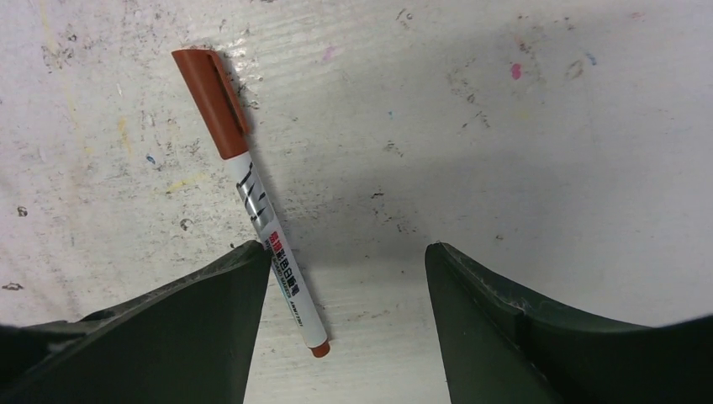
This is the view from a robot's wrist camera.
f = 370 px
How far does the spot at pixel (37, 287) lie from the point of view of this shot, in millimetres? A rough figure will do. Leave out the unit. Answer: 180
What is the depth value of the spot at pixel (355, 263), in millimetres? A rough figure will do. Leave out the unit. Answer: 162
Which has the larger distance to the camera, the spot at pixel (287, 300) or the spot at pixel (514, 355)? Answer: spot at pixel (287, 300)
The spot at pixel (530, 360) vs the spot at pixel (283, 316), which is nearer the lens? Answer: spot at pixel (530, 360)
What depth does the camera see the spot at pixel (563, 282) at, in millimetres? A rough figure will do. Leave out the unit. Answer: 158
